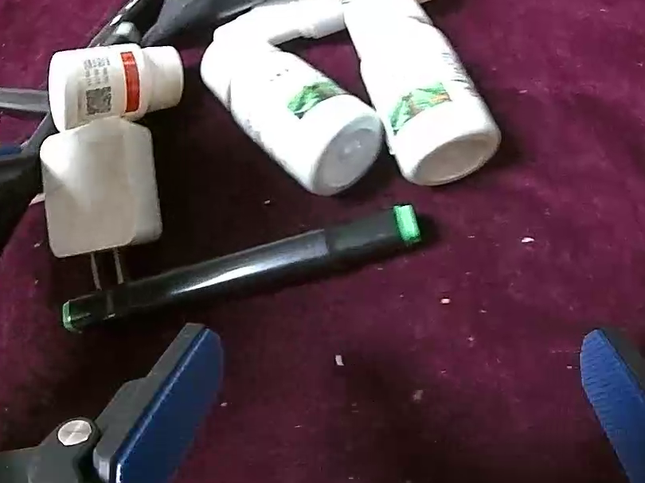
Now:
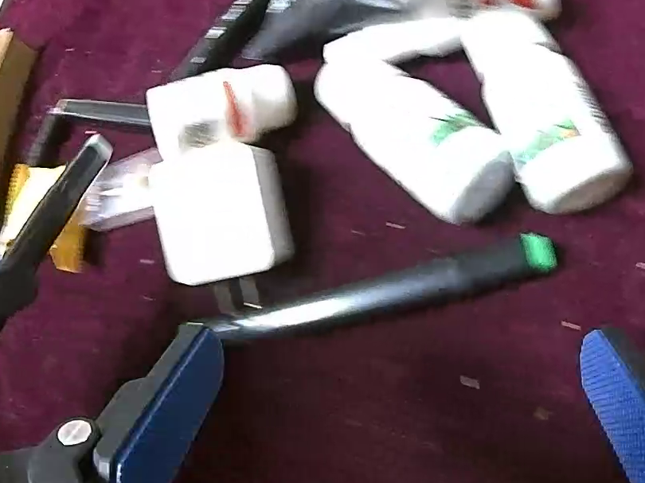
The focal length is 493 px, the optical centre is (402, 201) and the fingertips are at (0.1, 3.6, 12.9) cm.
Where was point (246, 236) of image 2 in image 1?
[119, 209]
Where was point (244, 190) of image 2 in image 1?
[118, 163]
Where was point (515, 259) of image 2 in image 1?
[385, 232]
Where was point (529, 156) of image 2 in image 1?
[398, 125]
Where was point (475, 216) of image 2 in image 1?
[339, 186]
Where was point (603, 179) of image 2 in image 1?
[468, 145]
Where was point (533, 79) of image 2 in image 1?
[406, 51]
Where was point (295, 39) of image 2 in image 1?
[185, 23]
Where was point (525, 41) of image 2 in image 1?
[400, 15]
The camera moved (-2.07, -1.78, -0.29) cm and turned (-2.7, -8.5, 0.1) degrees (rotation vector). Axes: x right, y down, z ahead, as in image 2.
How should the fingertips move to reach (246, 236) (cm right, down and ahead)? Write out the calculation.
In image 1: (119, 209)
Lens distortion: noticeable, but triangulation still works here
Without the rotation = (119, 209) rotated by (2.7, 8.5, -0.1) degrees = (209, 186)
Shift in y = 186 − 236 = -50 px
Pixels from centre = 186 − 201 = -15 px
Depth = (focal length × move down − pixels from centre × move ahead) / shift = (493 × (-1.78) − (-15) × (-0.29)) / (-50) = (-877.54 − 4.35) / (-50) = -881.89 / (-50) = 17.6 cm
Right of the camera ≈ -5.8 cm
Down from the camera ≈ 1.3 cm
Offset = (right, down, depth) − fingertips = (-5.8, 1.3, 17.6) − (0.1, 3.6, 12.9) = (-5.9, -2.3, 4.7) cm
If I closed now, would that point be between the fingertips? no
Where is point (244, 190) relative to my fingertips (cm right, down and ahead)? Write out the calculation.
In image 1: (118, 163)
Lens distortion: noticeable, but triangulation still works here
Without the rotation = (118, 163) rotated by (2.7, 8.5, -0.1) degrees = (207, 143)
Shift in y = 143 − 190 = -47 px
Pixels from centre = 143 − 201 = -58 px
Depth = (focal length × move down − pixels from centre × move ahead) / shift = (493 × (-1.78) − (-58) × (-0.29)) / (-47) = (-877.54 − 16.82) / (-47) = -894.36 / (-47) = 19.0 cm
Right of the camera ≈ -6.3 cm
Down from the camera ≈ -0.4 cm
Offset = (right, down, depth) − fingertips = (-6.3, -0.4, 19.0) − (0.1, 3.6, 12.9) = (-6.4, -4.0, 6.1) cm
If I closed now, would that point be between the fingertips? no
